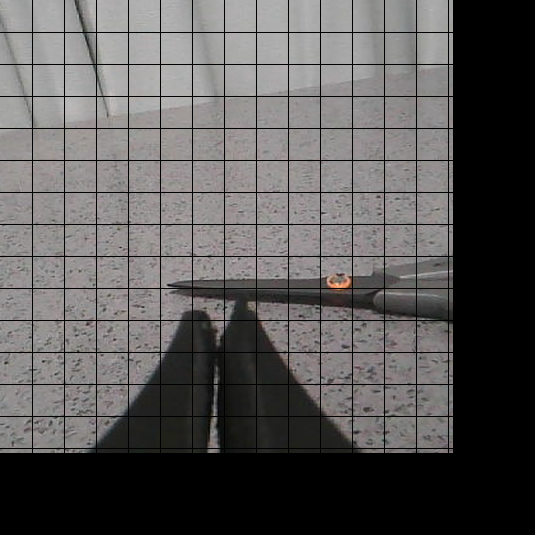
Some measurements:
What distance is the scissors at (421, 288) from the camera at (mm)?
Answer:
259mm
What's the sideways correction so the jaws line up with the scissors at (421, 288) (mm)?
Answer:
right 86mm
